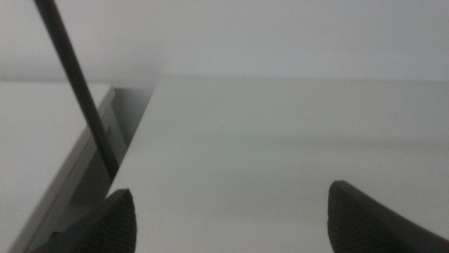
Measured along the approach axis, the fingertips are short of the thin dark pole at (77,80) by 27 cm.
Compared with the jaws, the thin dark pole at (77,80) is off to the left.
